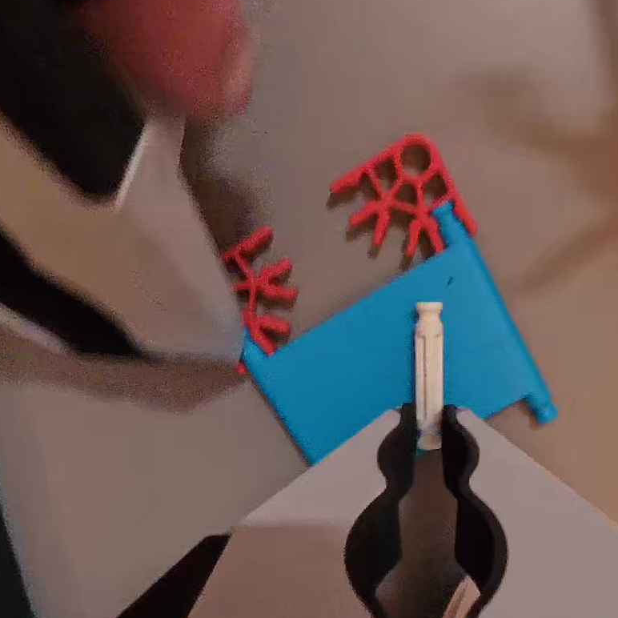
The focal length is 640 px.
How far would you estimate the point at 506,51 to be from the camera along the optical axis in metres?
0.15

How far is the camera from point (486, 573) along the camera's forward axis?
0.305 ft

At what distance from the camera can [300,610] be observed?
0.08 m

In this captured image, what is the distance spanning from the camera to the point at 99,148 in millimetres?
89

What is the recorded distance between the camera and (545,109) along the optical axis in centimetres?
14.7
